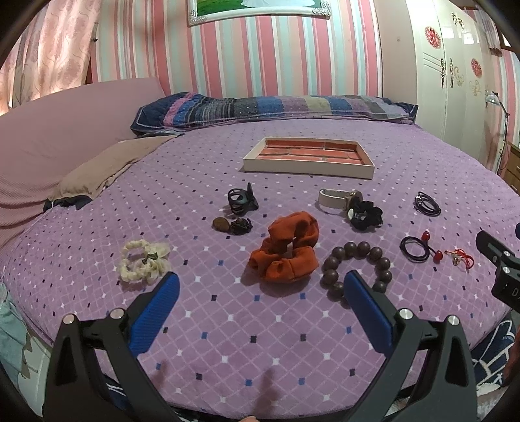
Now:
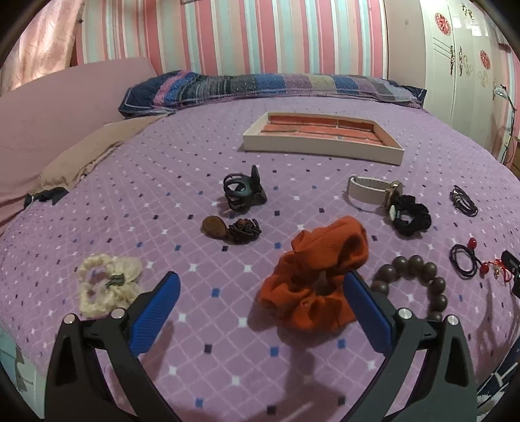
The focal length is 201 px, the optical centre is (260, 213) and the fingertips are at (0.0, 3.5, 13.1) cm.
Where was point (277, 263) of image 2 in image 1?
[261, 245]
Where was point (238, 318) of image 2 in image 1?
[235, 278]
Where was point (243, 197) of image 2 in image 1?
[241, 204]
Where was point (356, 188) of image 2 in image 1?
[323, 197]
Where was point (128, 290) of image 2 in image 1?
[161, 262]
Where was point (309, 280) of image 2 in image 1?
[279, 251]
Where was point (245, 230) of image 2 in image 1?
[241, 225]
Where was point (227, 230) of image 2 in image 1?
[230, 225]
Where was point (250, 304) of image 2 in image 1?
[243, 269]
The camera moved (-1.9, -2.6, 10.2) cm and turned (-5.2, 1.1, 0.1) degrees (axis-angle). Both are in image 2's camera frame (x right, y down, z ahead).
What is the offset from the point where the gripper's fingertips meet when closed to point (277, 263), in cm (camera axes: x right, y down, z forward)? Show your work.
Match in image 1: (261, 245)
Lens distortion: small
Corrected for the turn = (261, 245) rotated by (5.2, -1.1, -0.1) degrees = (257, 227)
Parallax in y = 227 − 263 = -36 px
Pixels from centre = 227 − 213 = 14 px
Depth = (focal length × move down − pixels from centre × move ahead) / parallax = (201 × (-2.6) − 14 × 10.2) / (-36) = (-522.6 − 142.8) / (-36) = -665.4 / (-36) = 18.5 cm
Right of the camera ≈ 1.6 cm
Down from the camera ≈ 4.8 cm
From the fingertips = (right, down, depth) − fingertips = (1.6, 4.8, 18.5) − (0.0, 3.5, 13.1) = (1.6, 1.3, 5.4) cm
Would closing now pinch that exact spot? no
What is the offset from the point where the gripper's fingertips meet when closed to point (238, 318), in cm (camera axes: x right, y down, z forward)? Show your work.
Match in image 1: (235, 278)
Lens distortion: too large to triangulate
Estimated depth ≈ 14.8 cm
Right of the camera ≈ -1.8 cm
Down from the camera ≈ 8.6 cm
From the fingertips = (right, down, depth) − fingertips = (-1.8, 8.6, 14.8) − (0.0, 3.5, 13.1) = (-1.8, 5.1, 1.7) cm
Would closing now pinch that exact spot? no
